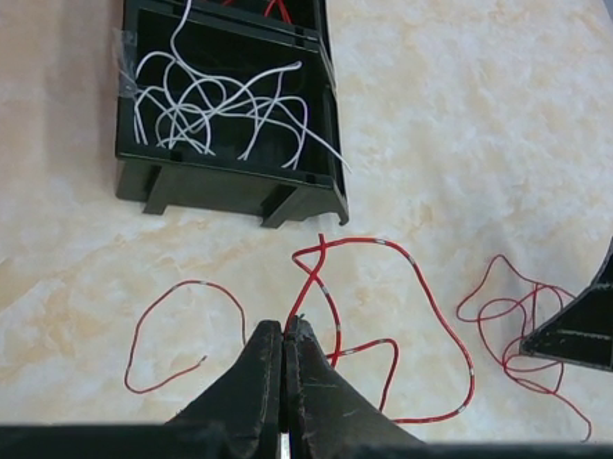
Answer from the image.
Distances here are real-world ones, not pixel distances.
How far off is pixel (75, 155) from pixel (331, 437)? 35.8 centimeters.
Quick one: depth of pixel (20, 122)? 37.0 centimeters.
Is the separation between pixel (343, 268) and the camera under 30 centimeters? No.
